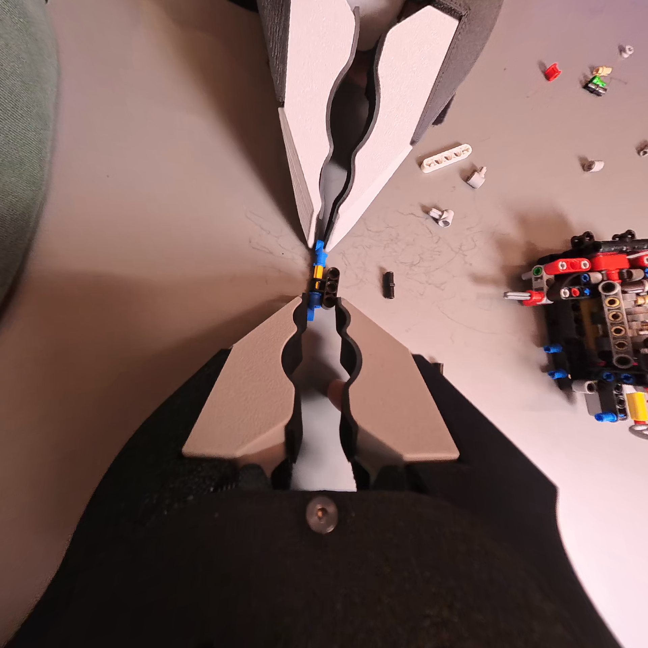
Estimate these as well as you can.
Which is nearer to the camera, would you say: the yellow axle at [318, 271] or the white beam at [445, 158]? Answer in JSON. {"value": "yellow axle"}
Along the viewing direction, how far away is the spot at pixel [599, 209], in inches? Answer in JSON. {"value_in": 7.9}
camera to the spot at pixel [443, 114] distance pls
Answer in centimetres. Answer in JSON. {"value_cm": 18.8}
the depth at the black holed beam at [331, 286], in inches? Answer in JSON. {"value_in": 6.0}
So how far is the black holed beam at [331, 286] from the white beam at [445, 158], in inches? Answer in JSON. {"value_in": 4.9}
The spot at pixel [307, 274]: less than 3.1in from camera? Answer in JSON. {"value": false}
